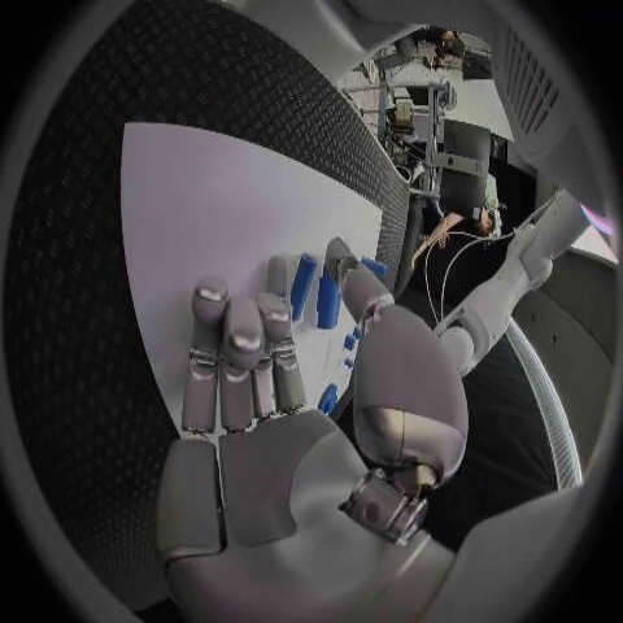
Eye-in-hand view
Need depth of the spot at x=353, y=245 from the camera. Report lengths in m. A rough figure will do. 0.25 meters
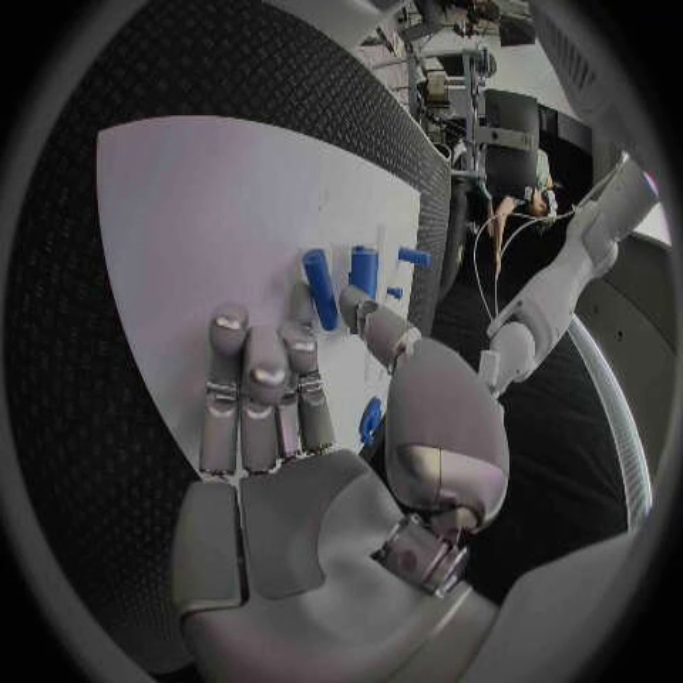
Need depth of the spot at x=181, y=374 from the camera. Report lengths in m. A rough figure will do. 0.08 meters
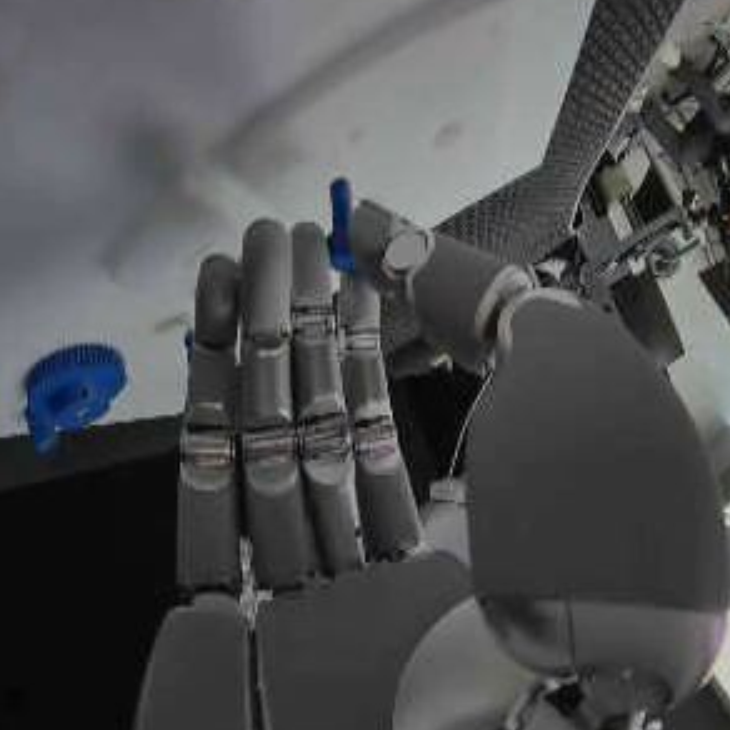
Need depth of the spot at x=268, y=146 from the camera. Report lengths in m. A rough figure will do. 0.11 meters
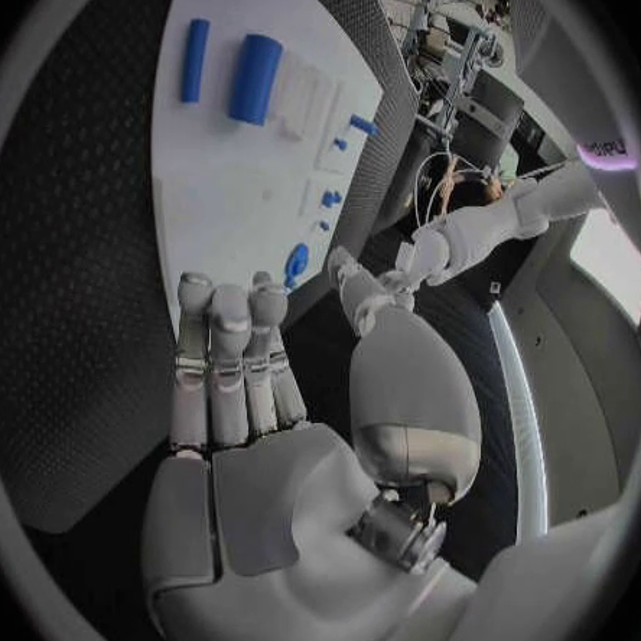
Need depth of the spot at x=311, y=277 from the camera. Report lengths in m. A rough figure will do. 0.50 meters
